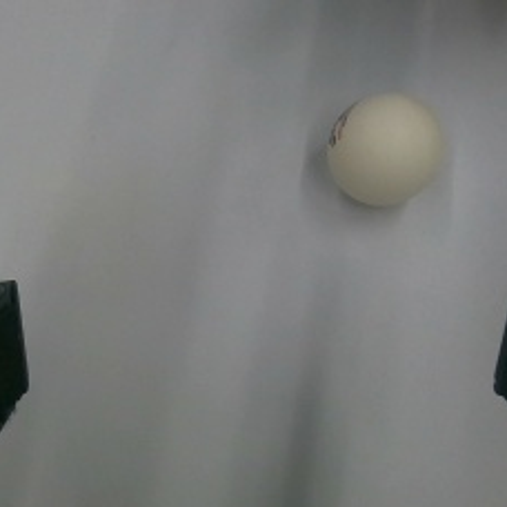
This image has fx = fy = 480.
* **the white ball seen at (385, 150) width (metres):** 0.039
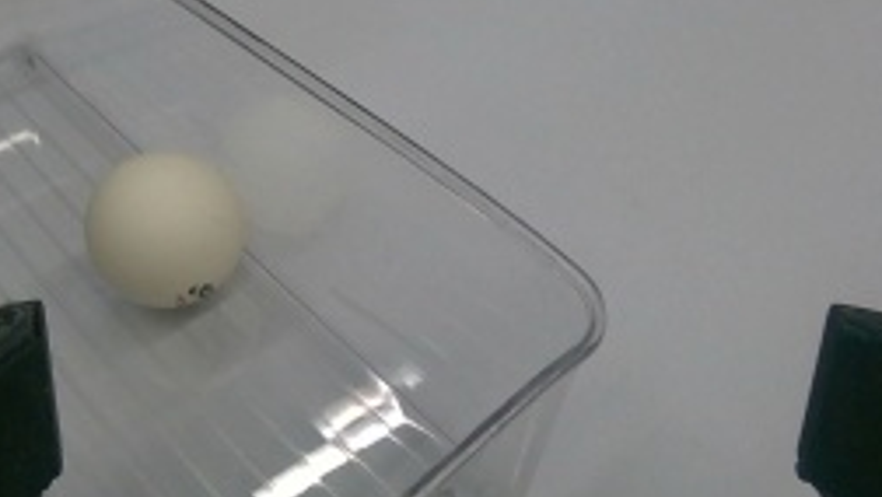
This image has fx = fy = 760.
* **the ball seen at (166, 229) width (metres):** 0.042
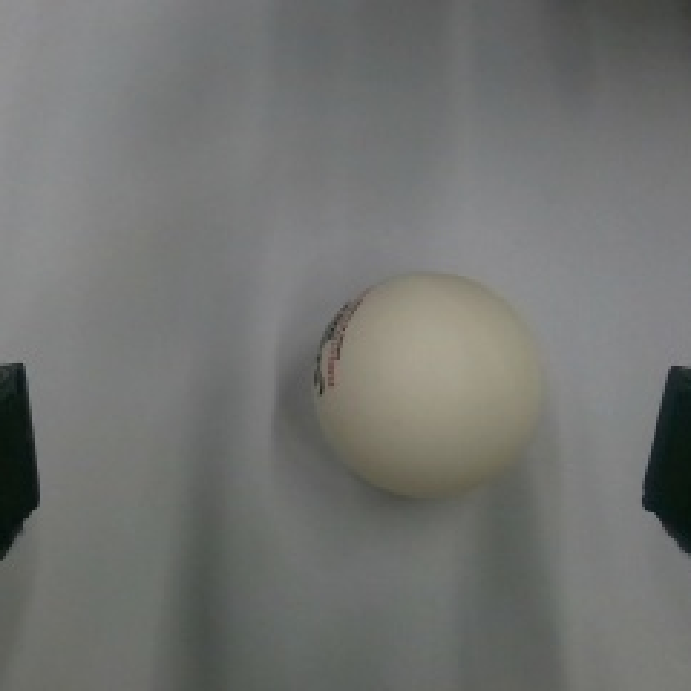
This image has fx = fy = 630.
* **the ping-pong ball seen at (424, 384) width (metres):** 0.038
